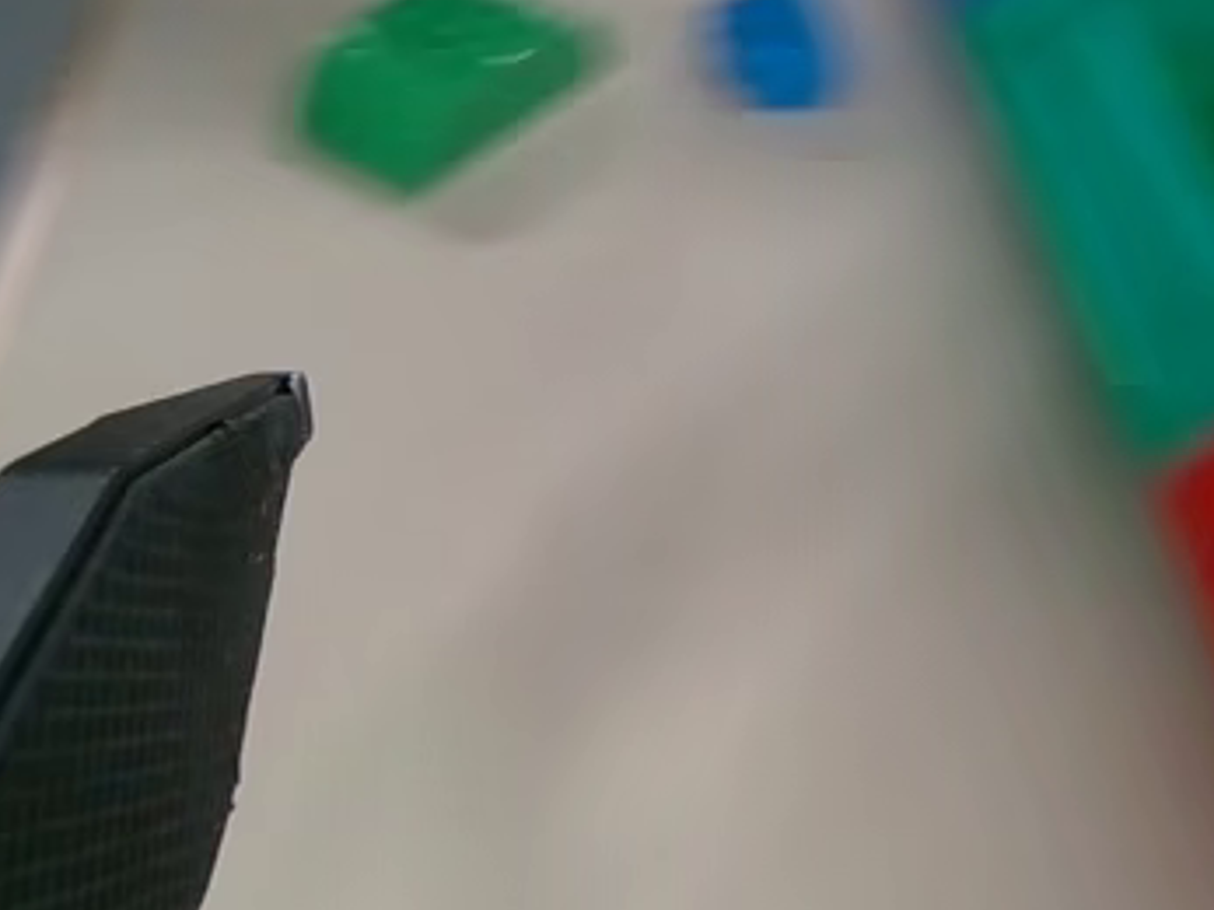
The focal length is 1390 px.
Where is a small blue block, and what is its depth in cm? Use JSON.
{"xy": [778, 50], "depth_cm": 29.6}
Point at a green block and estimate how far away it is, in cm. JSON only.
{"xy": [449, 64], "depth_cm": 26.3}
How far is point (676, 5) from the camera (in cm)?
32.9
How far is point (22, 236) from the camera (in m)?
0.24
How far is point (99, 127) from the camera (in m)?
0.27
